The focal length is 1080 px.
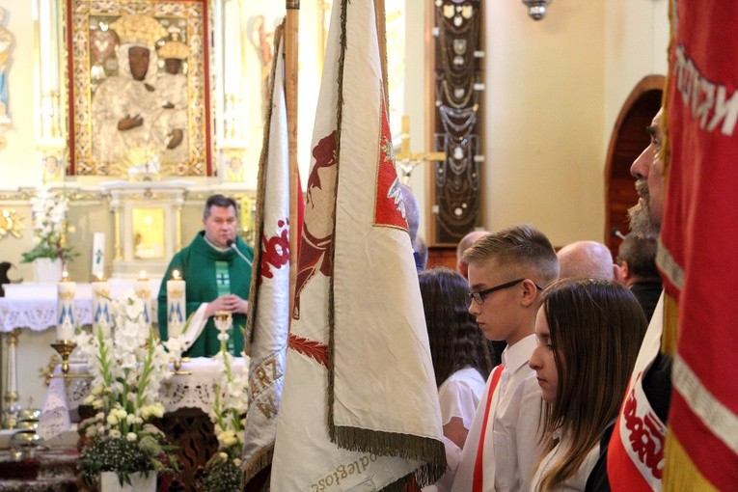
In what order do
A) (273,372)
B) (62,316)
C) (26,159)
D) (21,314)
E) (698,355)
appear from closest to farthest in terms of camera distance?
(698,355) < (273,372) < (62,316) < (21,314) < (26,159)

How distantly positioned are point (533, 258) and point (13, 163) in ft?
35.1

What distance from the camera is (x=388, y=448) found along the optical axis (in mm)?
2523

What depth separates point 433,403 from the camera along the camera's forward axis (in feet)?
8.35

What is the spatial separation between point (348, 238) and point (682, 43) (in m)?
1.61

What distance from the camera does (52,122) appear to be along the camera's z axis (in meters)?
12.5

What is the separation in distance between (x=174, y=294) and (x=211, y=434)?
2.42 feet

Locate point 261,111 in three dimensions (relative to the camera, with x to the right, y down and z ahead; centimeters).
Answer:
(-127, -160, 1288)

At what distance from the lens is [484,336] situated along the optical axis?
3238mm

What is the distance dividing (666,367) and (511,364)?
4.84ft

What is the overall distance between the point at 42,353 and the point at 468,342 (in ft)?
21.6

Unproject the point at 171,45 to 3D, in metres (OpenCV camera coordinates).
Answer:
(-2.40, -2.43, 13.13)

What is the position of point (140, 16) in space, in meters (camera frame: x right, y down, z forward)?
(-2.78, -2.78, 13.14)

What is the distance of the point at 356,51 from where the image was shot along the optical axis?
9.02 feet

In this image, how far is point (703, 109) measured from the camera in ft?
3.35

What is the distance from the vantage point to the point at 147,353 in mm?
4703

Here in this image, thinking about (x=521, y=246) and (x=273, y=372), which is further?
(x=273, y=372)

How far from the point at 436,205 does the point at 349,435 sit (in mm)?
6209

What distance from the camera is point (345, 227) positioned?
2648mm

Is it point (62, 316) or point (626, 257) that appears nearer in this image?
point (626, 257)

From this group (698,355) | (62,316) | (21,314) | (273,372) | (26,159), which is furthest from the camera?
(26,159)

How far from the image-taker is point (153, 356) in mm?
4676

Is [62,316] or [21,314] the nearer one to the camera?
[62,316]
